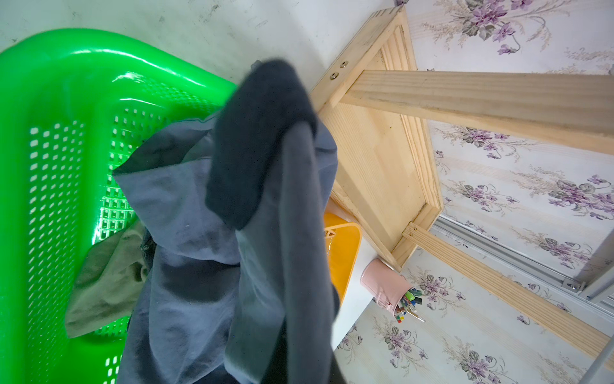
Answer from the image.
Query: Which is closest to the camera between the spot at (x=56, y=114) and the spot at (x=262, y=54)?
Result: The spot at (x=56, y=114)
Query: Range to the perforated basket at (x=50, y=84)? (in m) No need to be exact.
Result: Around 0.12 m
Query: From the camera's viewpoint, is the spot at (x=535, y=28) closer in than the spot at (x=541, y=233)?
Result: Yes
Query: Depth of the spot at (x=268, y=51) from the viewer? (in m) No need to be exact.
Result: Around 0.27 m
